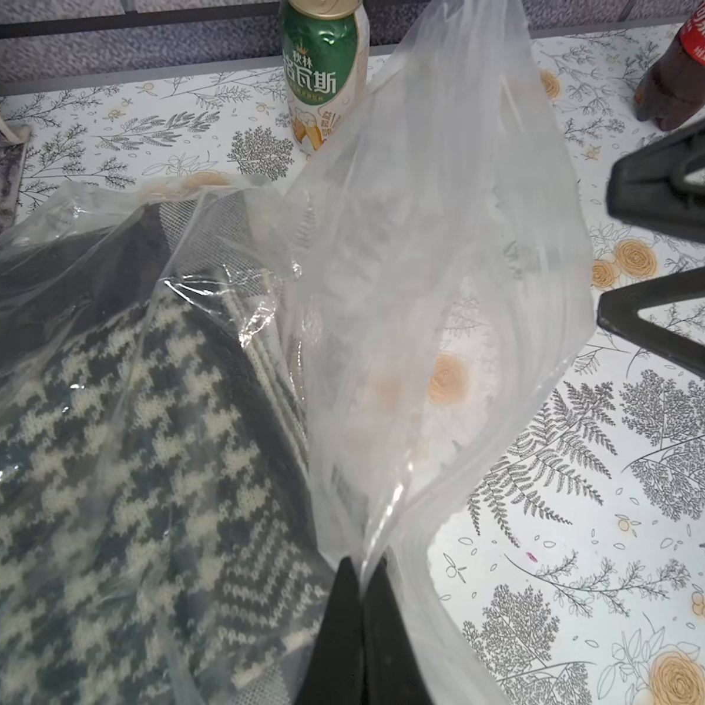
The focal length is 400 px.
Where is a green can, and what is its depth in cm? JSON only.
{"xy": [323, 25], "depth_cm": 25.9}
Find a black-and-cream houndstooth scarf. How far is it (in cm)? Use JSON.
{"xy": [57, 505], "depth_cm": 17.7}
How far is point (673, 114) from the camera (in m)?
0.392
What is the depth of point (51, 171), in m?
0.337
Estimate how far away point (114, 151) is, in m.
0.349
